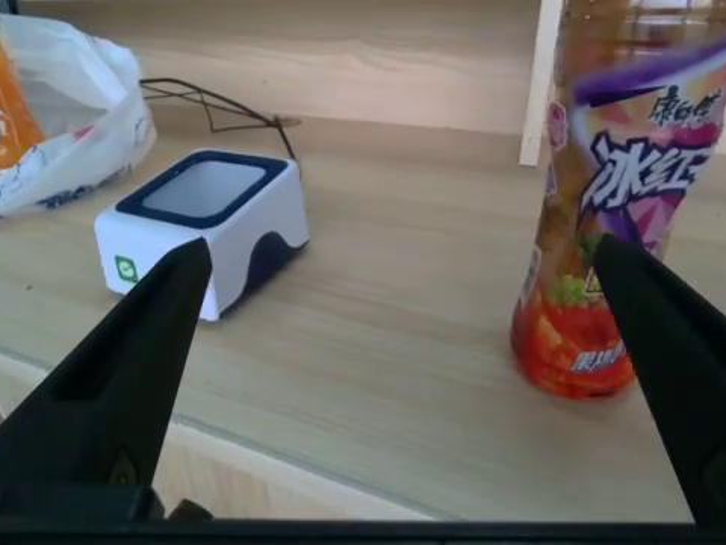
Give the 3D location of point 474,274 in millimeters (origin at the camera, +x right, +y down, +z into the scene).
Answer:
(77, 2, 345)

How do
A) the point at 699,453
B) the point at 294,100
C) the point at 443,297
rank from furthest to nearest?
the point at 294,100 → the point at 443,297 → the point at 699,453

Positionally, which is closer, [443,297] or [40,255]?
[443,297]

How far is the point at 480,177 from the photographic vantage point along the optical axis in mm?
484

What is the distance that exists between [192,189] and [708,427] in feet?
1.039

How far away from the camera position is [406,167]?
20.52 inches

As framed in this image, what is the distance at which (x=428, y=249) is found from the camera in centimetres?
37.9

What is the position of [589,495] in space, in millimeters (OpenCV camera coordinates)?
(95, 94, 207)

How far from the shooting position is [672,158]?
0.165 metres

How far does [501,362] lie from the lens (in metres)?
0.273

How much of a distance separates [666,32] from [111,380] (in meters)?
0.171

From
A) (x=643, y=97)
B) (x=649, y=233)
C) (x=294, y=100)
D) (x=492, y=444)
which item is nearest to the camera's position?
(x=643, y=97)

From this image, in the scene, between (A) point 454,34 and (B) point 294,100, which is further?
(B) point 294,100

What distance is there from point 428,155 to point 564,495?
0.405 metres

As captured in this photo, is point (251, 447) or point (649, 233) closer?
point (649, 233)

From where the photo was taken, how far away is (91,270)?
37.7 cm

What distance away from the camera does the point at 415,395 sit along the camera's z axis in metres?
0.257

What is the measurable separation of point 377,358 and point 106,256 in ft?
0.593

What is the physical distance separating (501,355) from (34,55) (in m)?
0.606

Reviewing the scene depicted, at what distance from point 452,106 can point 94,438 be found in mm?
605

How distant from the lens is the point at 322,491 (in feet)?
0.716

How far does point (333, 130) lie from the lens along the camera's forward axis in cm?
64.5

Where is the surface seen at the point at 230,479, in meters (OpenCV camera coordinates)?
(-0.065, 0.102, 0.247)
